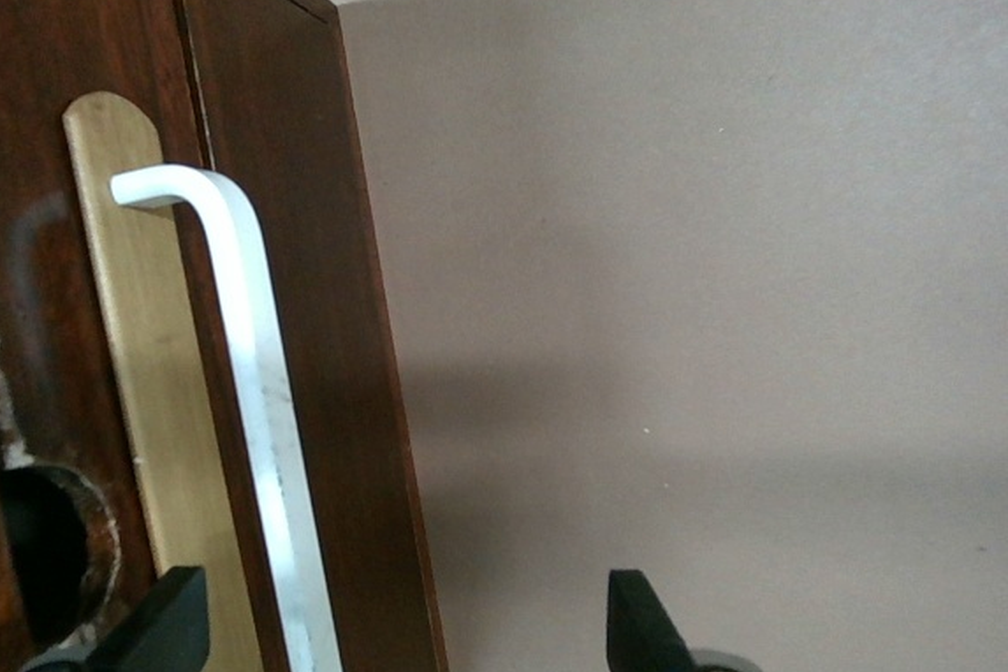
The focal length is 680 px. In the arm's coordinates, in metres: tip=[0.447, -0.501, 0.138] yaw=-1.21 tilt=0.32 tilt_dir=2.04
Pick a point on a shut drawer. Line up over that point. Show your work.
Shut drawer: pixel (146, 396)
Spot straight below the gripper: (534, 448)
Offset right in the picture ≈ -0.063 m
Offset up in the picture ≈ 0.052 m
Picture right, in the arm's axes = (cos(yaw), sin(yaw)) = (cos(-1.21), sin(-1.21)) = (0.353, -0.936)
Picture up, in the arm's axes = (-sin(yaw), cos(yaw)) = (0.936, 0.353)
Move = offset right × picture right + offset up × picture up = -0.063 × (0.353, -0.936) + 0.052 × (0.936, 0.353) = (0.026, 0.077) m
Goal = tip + move = (0.447, -0.501) + (0.026, 0.077) = (0.473, -0.424) m
Length of the move = √(0.026² + 0.077²) = 0.081 m
Lined up before moving (within 0.02 m)? 0.081 ≥ 0.02, so no
